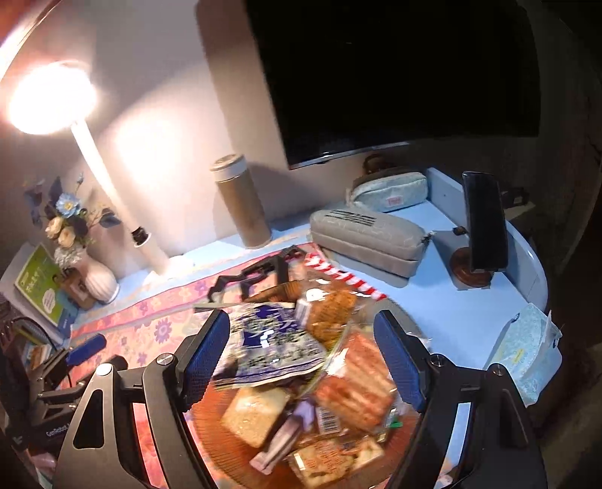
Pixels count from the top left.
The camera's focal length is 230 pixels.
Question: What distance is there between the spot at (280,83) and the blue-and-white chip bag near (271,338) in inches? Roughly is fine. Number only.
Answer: 14

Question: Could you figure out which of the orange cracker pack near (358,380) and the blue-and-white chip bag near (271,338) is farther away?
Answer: blue-and-white chip bag

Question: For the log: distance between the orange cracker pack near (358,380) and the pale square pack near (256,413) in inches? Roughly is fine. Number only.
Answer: 5

